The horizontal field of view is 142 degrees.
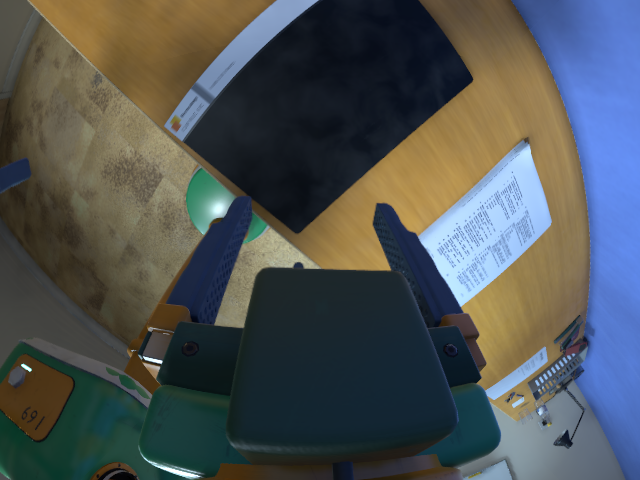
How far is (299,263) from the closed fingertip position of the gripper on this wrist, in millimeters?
116

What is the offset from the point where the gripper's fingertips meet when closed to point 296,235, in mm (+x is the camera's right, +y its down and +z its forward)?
(-31, 13, 213)

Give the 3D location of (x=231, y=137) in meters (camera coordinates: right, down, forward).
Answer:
(-0.110, -0.127, 0.290)

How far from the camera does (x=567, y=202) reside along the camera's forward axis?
369mm

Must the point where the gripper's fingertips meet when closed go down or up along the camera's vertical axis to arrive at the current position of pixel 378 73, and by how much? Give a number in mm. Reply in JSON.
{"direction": "up", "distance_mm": 185}

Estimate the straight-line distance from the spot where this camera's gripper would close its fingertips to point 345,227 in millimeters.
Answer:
214

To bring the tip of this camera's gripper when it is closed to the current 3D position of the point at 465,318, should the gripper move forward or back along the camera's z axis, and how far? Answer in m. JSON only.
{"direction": "back", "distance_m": 0.088}

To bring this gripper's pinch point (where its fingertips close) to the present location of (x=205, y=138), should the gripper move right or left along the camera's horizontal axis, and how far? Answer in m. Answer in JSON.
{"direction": "left", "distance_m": 0.140}

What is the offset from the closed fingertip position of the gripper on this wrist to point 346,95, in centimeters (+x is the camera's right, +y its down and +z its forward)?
(3.6, -15.6, 11.1)

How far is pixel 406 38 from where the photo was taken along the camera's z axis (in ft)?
0.788

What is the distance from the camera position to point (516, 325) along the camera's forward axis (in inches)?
21.22

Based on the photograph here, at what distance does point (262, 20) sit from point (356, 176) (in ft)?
0.777

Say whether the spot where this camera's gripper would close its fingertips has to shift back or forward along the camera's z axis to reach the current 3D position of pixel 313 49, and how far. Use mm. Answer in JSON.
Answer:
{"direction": "forward", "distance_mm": 76}

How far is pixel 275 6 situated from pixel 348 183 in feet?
0.824

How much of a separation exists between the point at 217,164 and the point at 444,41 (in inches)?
13.60

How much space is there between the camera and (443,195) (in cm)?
35.8

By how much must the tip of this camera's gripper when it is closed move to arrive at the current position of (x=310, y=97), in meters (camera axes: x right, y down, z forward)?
(-0.007, -0.151, 0.108)

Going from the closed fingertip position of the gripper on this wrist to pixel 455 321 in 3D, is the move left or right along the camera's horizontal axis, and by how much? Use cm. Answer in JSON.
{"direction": "right", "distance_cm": 5.2}

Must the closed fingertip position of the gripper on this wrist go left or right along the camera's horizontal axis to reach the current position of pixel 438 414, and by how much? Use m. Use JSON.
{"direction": "right", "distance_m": 0.020}

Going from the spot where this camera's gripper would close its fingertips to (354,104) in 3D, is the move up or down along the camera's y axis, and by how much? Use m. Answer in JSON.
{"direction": "up", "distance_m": 0.147}
